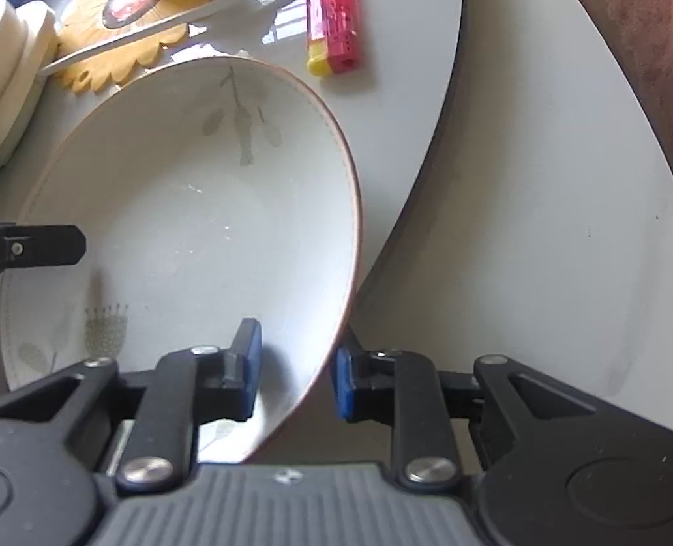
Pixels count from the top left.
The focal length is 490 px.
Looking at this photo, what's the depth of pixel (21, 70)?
~25.8 centimetres
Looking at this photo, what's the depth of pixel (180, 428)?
~7.0 centimetres
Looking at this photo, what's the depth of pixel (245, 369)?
~10.7 centimetres
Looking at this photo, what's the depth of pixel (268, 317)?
~15.4 centimetres
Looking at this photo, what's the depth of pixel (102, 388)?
~7.9 centimetres
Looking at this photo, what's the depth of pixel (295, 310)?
~14.8 centimetres
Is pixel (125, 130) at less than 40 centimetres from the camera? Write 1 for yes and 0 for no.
1
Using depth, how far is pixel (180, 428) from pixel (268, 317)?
~8.5 centimetres
